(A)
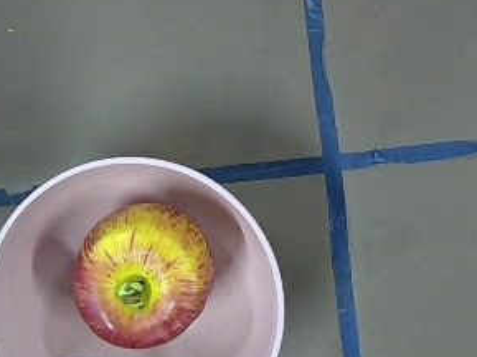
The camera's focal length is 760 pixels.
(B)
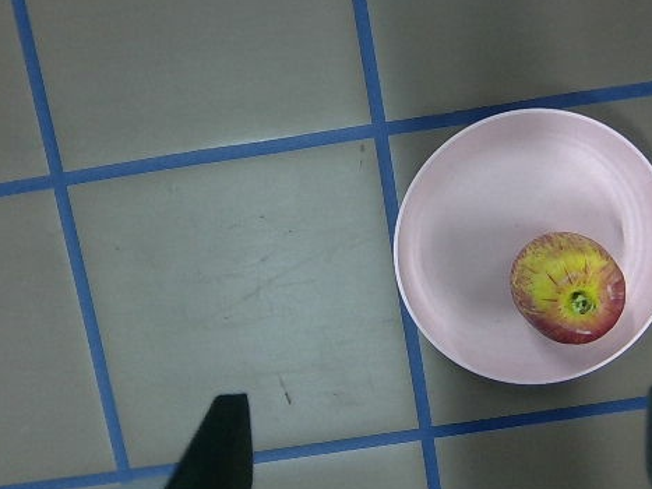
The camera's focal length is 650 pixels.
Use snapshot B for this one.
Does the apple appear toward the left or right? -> Right.
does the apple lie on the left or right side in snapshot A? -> Left.
